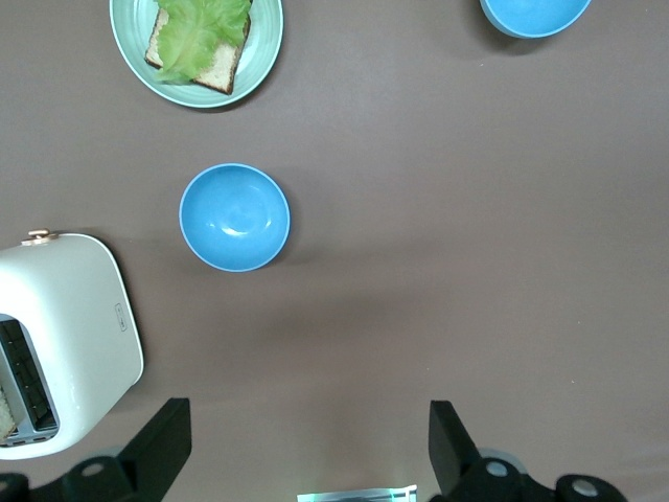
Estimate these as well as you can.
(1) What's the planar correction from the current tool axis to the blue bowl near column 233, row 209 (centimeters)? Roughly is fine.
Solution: left 13 cm / up 9 cm
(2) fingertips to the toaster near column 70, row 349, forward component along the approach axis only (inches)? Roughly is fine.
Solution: about 10 in
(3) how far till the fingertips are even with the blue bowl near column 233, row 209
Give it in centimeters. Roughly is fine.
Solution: about 38 cm
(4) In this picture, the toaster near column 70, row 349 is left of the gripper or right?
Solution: left
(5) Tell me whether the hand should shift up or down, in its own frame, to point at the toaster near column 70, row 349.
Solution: down
